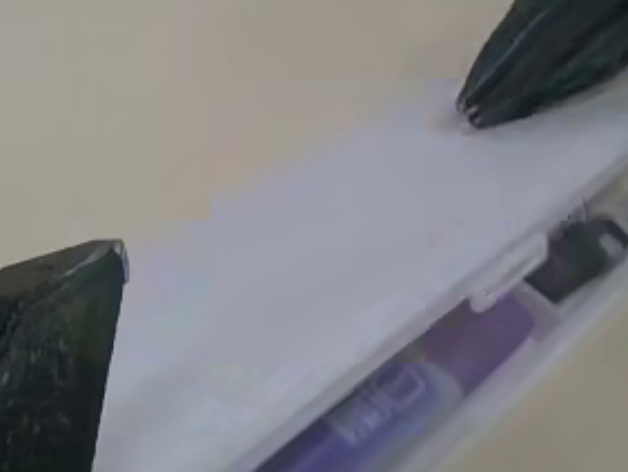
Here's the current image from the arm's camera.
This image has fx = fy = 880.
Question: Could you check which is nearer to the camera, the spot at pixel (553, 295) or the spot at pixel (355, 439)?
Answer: the spot at pixel (355, 439)

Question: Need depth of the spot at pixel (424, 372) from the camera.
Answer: approx. 23.2 centimeters

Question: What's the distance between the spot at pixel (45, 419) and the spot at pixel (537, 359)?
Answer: approx. 19.6 centimeters

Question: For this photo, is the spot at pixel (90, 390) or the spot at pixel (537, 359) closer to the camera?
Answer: the spot at pixel (90, 390)

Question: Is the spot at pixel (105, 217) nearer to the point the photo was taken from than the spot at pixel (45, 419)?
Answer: no

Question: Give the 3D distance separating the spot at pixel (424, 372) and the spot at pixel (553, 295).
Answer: approx. 5.3 centimeters

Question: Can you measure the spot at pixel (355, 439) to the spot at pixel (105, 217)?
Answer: approx. 10.3 centimeters

